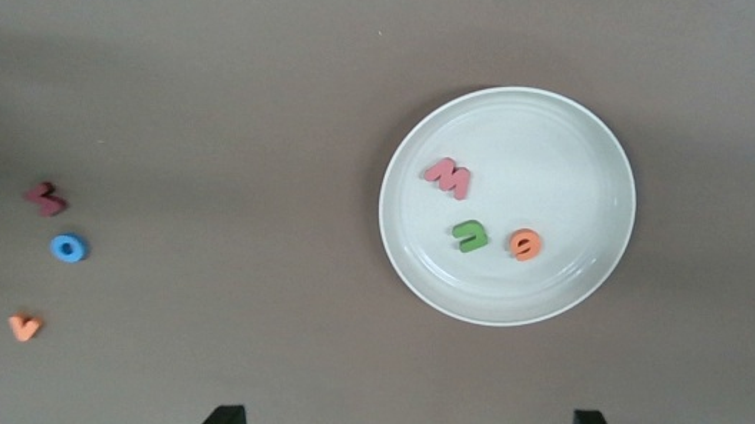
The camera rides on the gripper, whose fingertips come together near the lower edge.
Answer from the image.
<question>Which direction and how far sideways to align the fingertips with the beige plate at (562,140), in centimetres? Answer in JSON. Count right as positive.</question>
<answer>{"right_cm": 9.9}</answer>
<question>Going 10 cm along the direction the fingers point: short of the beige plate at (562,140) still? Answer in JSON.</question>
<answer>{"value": true}</answer>
